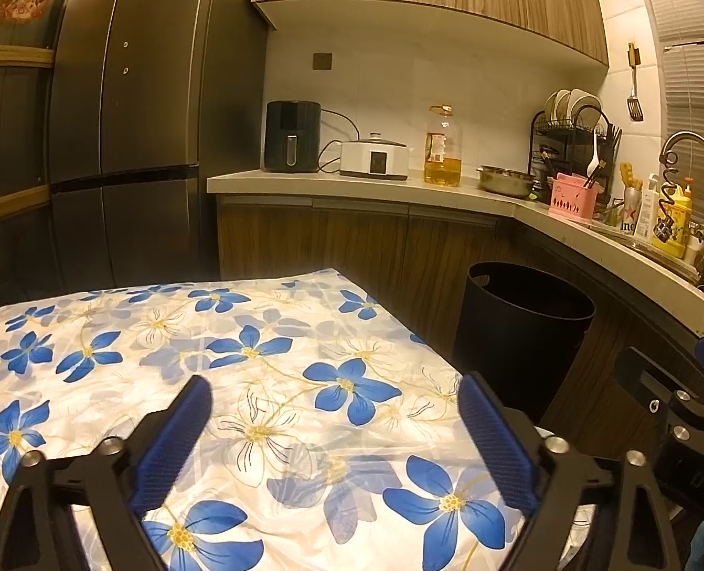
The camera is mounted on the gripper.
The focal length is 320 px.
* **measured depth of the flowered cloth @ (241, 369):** 0.32 m
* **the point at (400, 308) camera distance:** 1.07 m
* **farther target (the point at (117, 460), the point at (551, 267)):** the point at (551, 267)
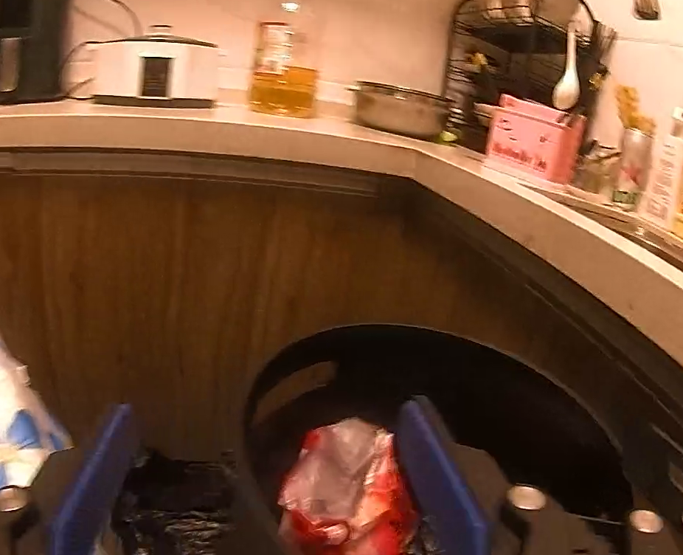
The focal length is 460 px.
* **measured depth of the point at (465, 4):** 1.14 m
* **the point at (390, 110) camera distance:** 1.02 m
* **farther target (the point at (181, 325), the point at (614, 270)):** the point at (181, 325)
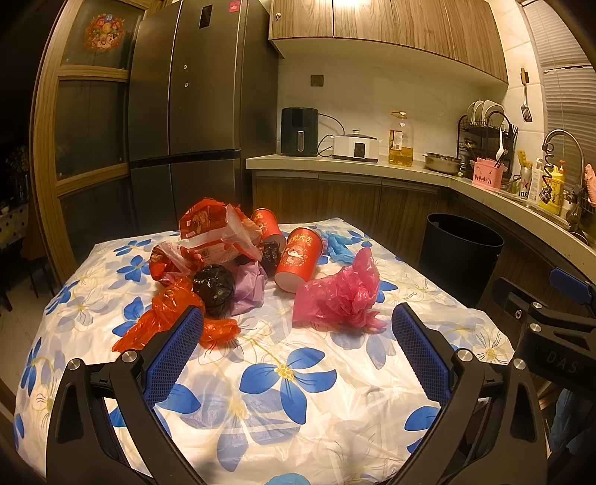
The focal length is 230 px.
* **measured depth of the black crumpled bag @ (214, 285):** 0.27 m
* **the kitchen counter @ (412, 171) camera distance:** 0.90 m
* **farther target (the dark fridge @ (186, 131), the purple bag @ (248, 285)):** the dark fridge
